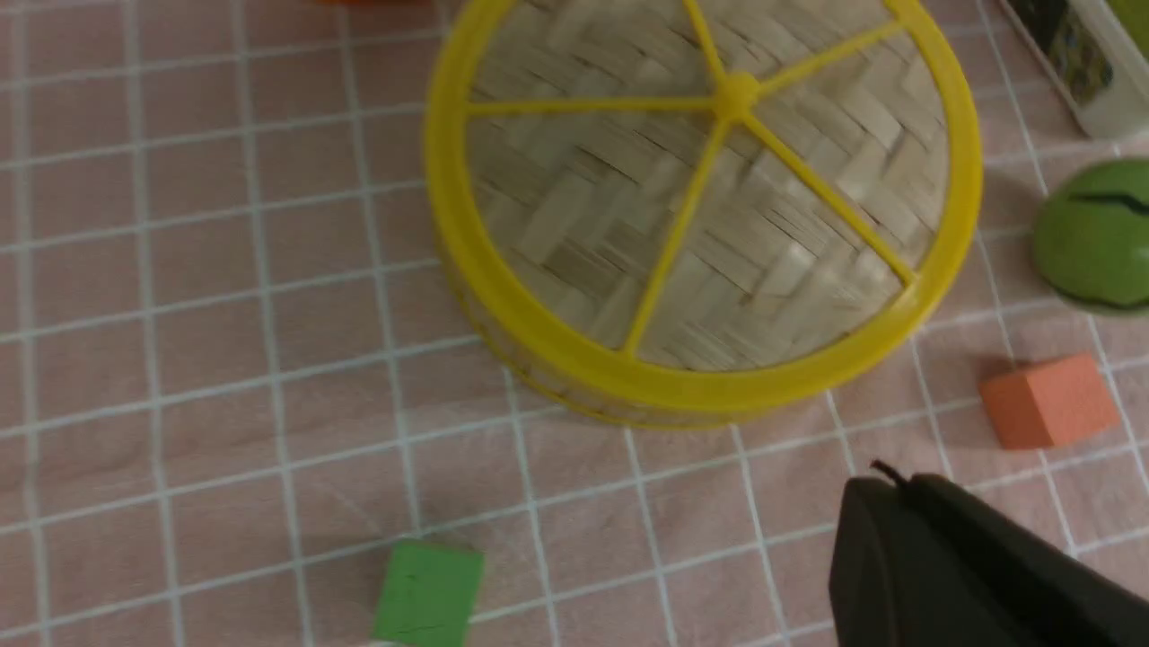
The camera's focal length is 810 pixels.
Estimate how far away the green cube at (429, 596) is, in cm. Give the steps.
True span ≈ 3.5 cm
Opposite edges: (383, 586), (472, 606)
Span in pixels = √((472 − 383)² + (606 − 586)²) = 91 px
Depth = focal length × true span ÷ span in pixels = 810 × 3.5 ÷ 91 = 31.2 cm
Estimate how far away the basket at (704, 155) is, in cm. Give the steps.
True span ≈ 20.6 cm
Opposite edges: (434, 214), (976, 214)
Span in pixels = 976 − 434 = 542 px
Depth = focal length × true span ÷ span in pixels = 810 × 20.6 ÷ 542 = 30.8 cm
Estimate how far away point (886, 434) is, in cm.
38.7
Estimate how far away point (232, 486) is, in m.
0.352
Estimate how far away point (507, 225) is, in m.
0.295
